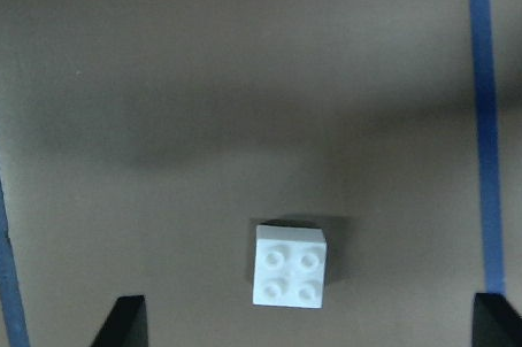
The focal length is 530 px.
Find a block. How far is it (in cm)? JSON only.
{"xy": [289, 253], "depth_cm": 23.9}
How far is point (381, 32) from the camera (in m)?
0.240
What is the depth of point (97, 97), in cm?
24.0
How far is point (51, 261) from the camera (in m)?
0.249
